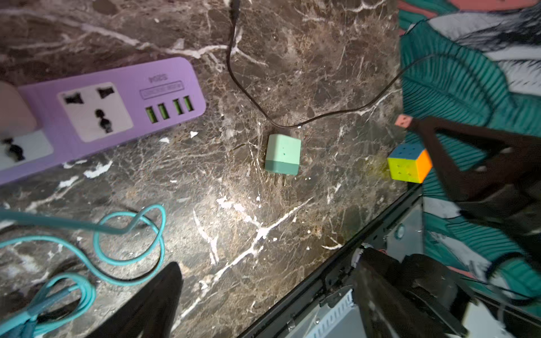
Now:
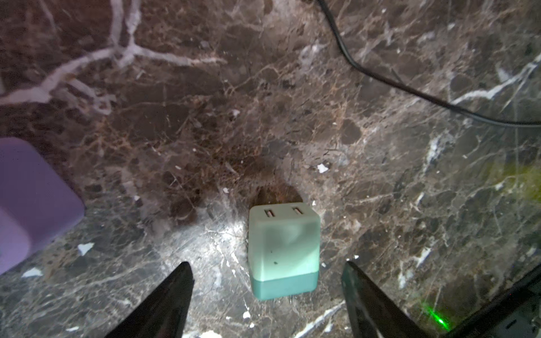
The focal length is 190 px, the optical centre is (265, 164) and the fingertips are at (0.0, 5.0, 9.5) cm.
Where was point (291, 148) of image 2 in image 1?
[287, 112]
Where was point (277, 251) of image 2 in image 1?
[285, 148]
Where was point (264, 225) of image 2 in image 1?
[281, 135]
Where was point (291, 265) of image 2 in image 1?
[289, 158]
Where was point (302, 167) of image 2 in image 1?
[291, 123]
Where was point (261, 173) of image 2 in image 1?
[275, 120]
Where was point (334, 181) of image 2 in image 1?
[303, 134]
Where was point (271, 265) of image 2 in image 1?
[282, 154]
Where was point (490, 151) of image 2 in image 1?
[362, 140]
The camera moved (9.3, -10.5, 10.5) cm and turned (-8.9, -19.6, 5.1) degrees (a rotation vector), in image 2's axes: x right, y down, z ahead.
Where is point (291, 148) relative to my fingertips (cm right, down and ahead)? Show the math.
In image 1: (287, 112)
Lens distortion: small
Without the rotation = (287, 112) rotated by (8.9, 19.6, -5.1) degrees = (355, 65)
Parallax in y = 65 - 148 = -83 px
Pixels from centre = 65 - 164 = -99 px
Depth = (focal length * move down - pixels from centre * move ahead) / parallax = (190 * (-10.5) - (-99) * 10.5) / (-83) = (-1995 - (-1039.5)) / (-83) = -955.5 / (-83) = 11.5 cm
Right of the camera = (x - centre x) * depth / focal length = (291 - 265) * 11.5 / 190 = 1.6 cm
Down from the camera = (y - centre y) * depth / focal length = (148 - 164) * 11.5 / 190 = -1.0 cm
Offset = (right, down, depth) - fingertips = (1.6, -1.0, 11.5) - (0.0, 5.0, 9.5) = (1.6, -6.0, 2.0) cm
Between the fingers? no
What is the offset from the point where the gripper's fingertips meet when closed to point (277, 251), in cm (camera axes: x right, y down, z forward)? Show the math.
In image 1: (285, 148)
Lens distortion: small
Without the rotation = (285, 148) rotated by (8.9, 19.6, -5.1) degrees = (355, 109)
Parallax in y = 109 - 251 = -142 px
Pixels from centre = 109 - 164 = -55 px
Depth = (focal length * move down - pixels from centre * move ahead) / parallax = (190 * (-10.5) - (-55) * 10.5) / (-142) = (-1995 - (-577.5)) / (-142) = -1417.5 / (-142) = 10.0 cm
Right of the camera ≈ 0.6 cm
Down from the camera ≈ 4.3 cm
Offset = (right, down, depth) - fingertips = (0.6, 4.3, 10.0) - (0.0, 5.0, 9.5) = (0.6, -0.7, 0.5) cm
Between the fingers? maybe
